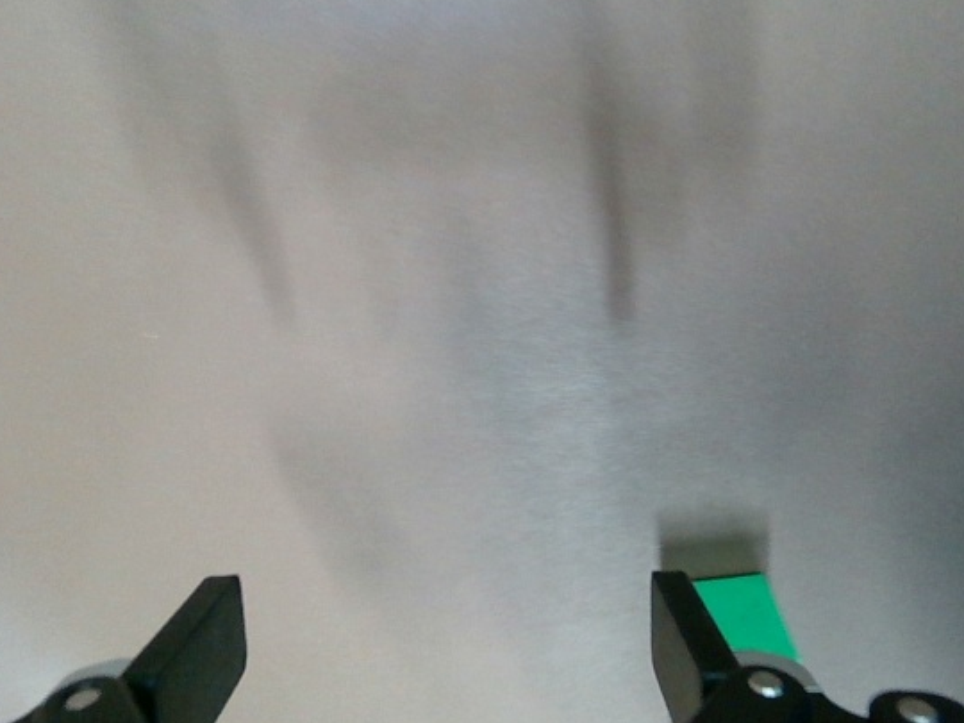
The gripper's remaining advance to be level with the green cube at pixel column 748, row 614 is 4.4 cm.
Measured sideways from the fingers, the position of the green cube at pixel column 748, row 614 is 9.0 cm right.
The gripper-frame vertical offset from the gripper line to the green cube at pixel column 748, row 614 comes out to 3.3 cm down.
